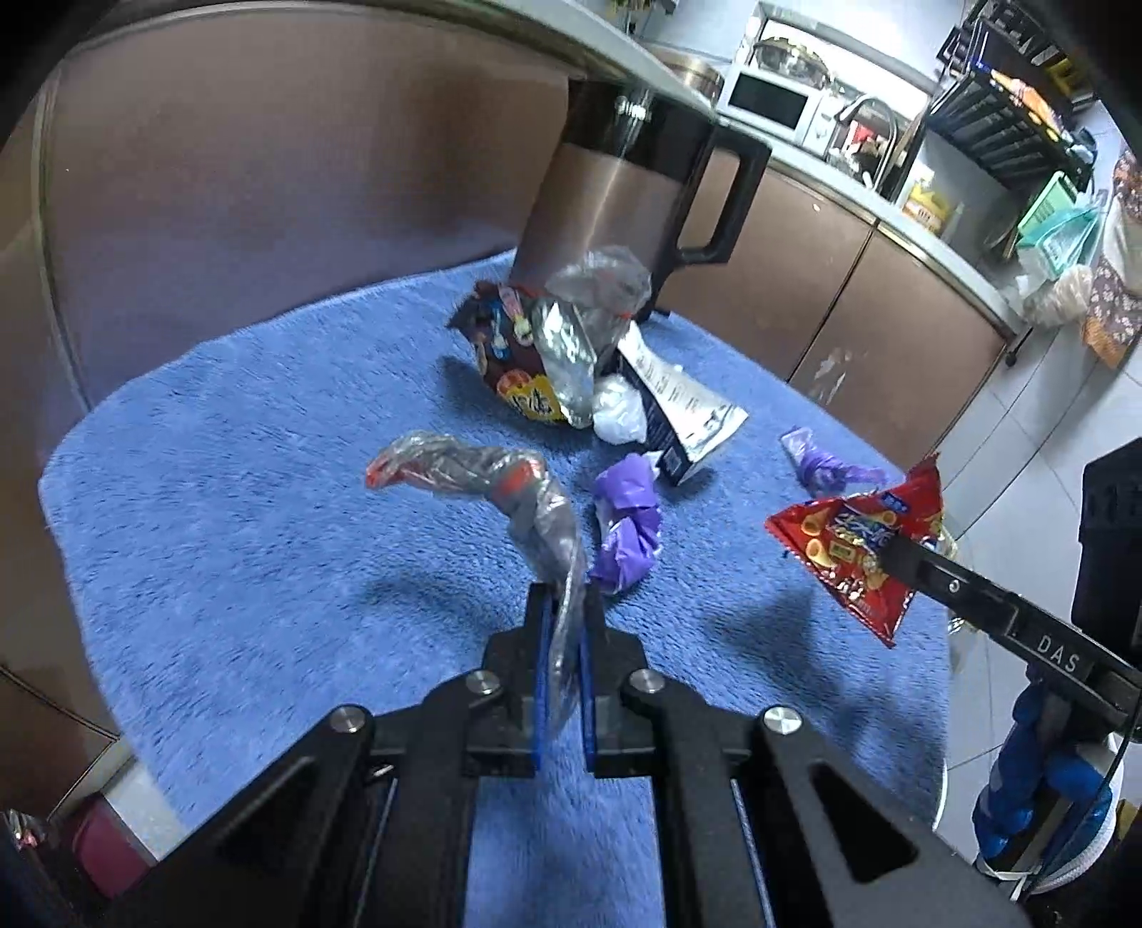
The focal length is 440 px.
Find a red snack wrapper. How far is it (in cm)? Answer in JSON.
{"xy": [839, 536], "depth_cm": 16.5}
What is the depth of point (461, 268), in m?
0.426
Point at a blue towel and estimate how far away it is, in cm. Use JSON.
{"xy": [248, 591], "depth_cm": 15.0}
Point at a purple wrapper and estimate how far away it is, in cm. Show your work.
Pixel: (628, 510)
Opposite edges: (599, 522), (660, 525)
Size in the image = √((660 - 599)² + (525 - 522)²) = 61 px
Physical size ≈ 3.0 cm
Depth = focal length × physical size / size in the image = 440 × 3.0 / 61 = 21.6 cm
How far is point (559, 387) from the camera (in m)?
0.250
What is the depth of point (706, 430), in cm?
25.1
